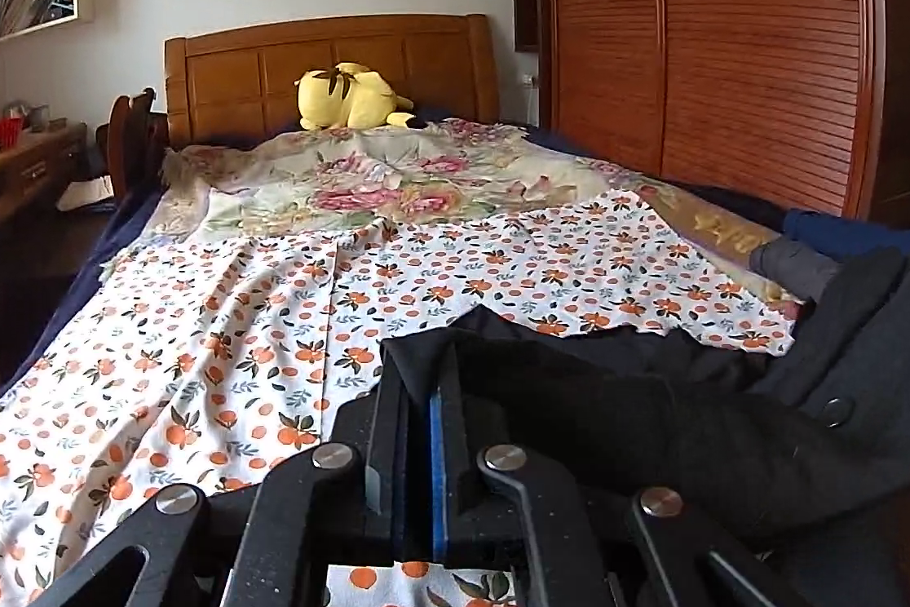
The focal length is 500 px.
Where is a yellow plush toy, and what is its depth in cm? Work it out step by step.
Location: (353, 98)
Edge pixels: (299, 99), (394, 92)
Size in the image = √((394 − 299)² + (99 − 92)²) = 95 px
Actual size ≈ 36.4 cm
Depth = focal length × actual size ÷ size in the image = 500 × 36.4 ÷ 95 = 191.6 cm
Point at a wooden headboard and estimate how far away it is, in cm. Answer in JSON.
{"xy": [231, 83], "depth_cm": 190.9}
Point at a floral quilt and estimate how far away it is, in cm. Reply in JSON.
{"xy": [218, 352], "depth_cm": 61.3}
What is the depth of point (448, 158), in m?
1.670
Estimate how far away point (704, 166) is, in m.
1.204
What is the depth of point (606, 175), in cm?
120.3
